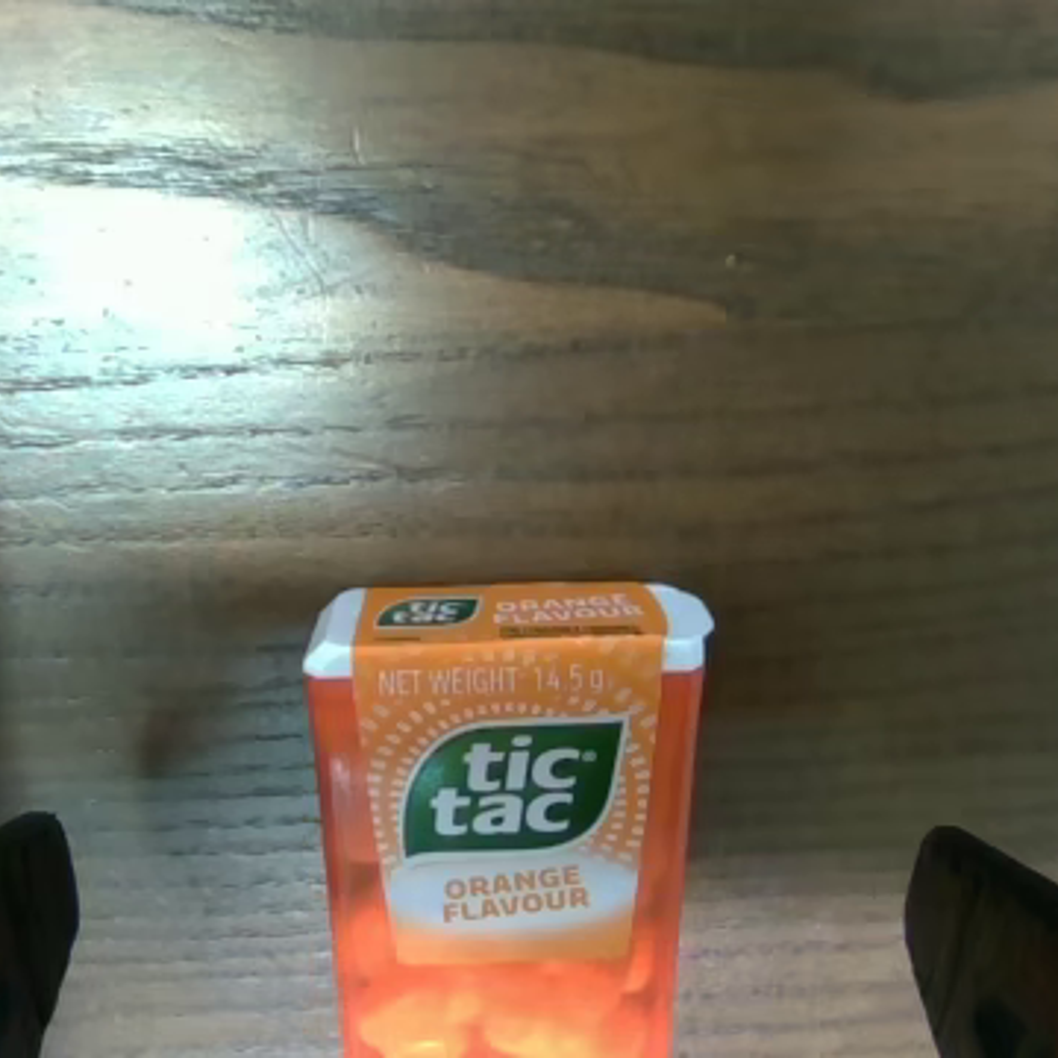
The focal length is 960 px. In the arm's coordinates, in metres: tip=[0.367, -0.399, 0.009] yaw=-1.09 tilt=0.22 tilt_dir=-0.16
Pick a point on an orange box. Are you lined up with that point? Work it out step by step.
Orange box: pixel (506, 692)
Spot straight below the gripper: (472, 883)
Error right in the picture ≈ 0.003 m
Error up in the picture ≈ 0.025 m
Picture right, in the arm's axes = (cos(yaw), sin(yaw)) = (cos(-1.09), sin(-1.09)) = (0.462, -0.887)
Picture up, in the arm's axes = (-sin(yaw), cos(yaw)) = (0.887, 0.462)
Move = error right × picture right + error up × picture up = 0.003 × (0.462, -0.887) + 0.025 × (0.887, 0.462) = (0.024, 0.009) m
Target = tip + move = (0.367, -0.399) + (0.024, 0.009) = (0.391, -0.390) m
Distance to move = √(0.024² + 0.009²) = 0.026 m
Lined up (within 0.02 m)? 0.026 ≥ 0.02, so no
